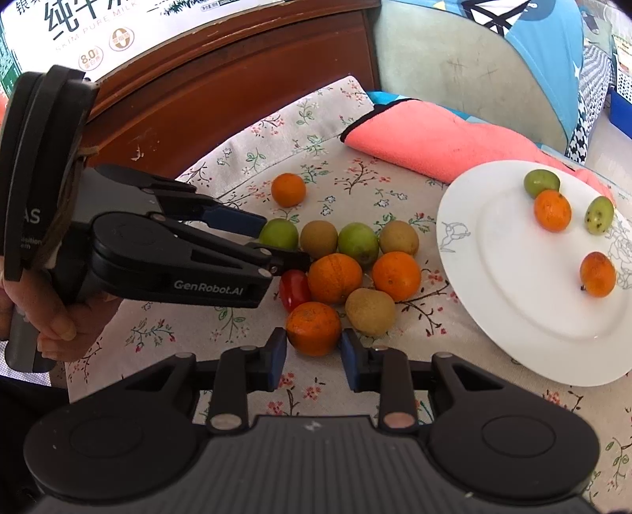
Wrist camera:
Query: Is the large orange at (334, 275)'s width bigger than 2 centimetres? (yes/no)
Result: yes
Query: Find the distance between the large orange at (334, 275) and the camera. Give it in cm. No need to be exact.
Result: ~17 centimetres
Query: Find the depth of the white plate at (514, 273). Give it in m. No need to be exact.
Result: ~0.16 metres
